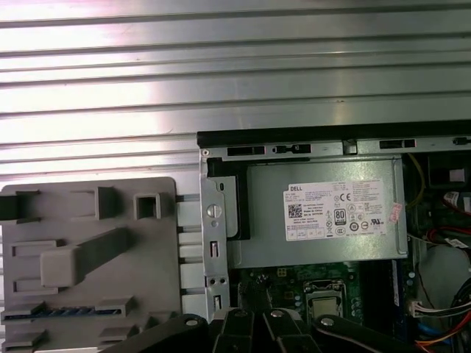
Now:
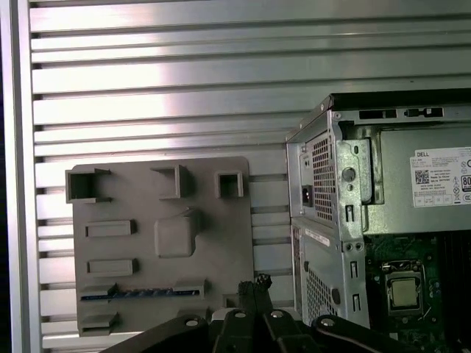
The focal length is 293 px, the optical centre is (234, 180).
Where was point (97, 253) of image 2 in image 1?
[26, 272]
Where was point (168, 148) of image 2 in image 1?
[100, 168]
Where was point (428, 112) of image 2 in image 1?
[296, 149]
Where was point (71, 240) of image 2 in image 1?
[2, 259]
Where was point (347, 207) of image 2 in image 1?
[212, 242]
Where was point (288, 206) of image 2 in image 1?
hidden
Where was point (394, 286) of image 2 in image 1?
[314, 305]
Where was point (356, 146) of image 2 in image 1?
[222, 183]
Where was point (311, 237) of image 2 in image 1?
hidden
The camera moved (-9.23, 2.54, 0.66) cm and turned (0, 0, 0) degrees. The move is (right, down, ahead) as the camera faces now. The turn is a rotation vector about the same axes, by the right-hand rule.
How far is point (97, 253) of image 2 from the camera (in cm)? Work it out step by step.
Match in image 1: (26, 272)
Lens distortion: small
Without the rotation = (26, 272) rotated by (0, 0, 0) degrees = (26, 272)
Shift in x = 26 - 97 = -71 px
Pixels from centre = 26 - 234 = -208 px
Depth = (focal length × move right - pixels from centre × move ahead) / shift = (293 × (-9.23) - (-208) × 0.66) / (-71) = (-2704.39 - (-137.28)) / (-71) = -2567.11 / (-71) = 36.2 cm
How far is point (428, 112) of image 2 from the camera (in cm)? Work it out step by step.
Match in image 1: (296, 149)
Lens distortion: small
Without the rotation = (296, 149) rotated by (0, 0, 0) degrees = (296, 149)
Shift in x = 296 - 428 = -132 px
Pixels from centre = 296 - 234 = 62 px
Depth = (focal length × move right - pixels from centre × move ahead) / shift = (293 × (-9.23) - 62 × 0.66) / (-132) = (-2704.39 - 40.92) / (-132) = -2745.31 / (-132) = 20.8 cm
